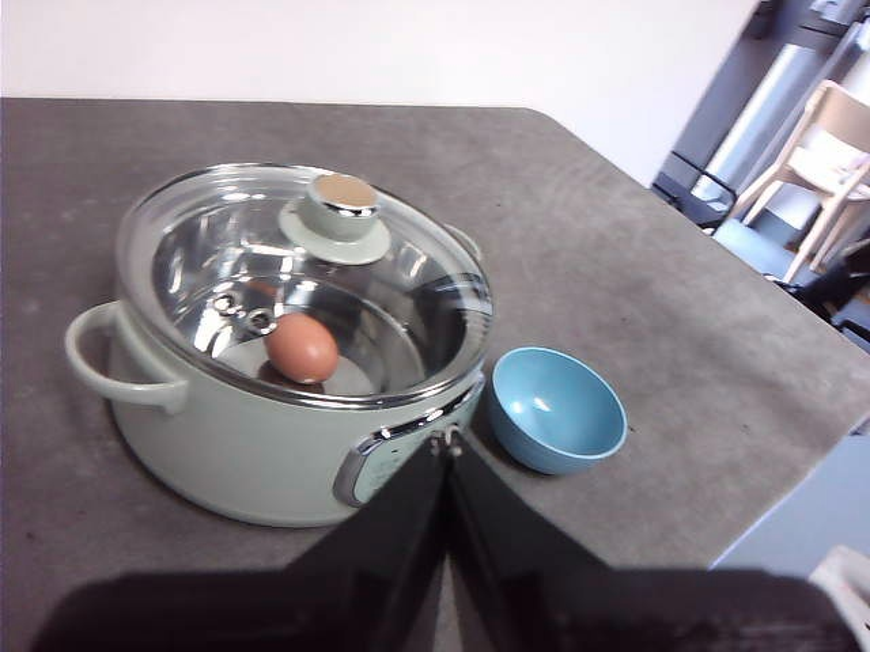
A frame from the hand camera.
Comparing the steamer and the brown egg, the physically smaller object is the brown egg.
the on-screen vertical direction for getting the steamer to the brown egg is up
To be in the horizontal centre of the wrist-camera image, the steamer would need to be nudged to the right.
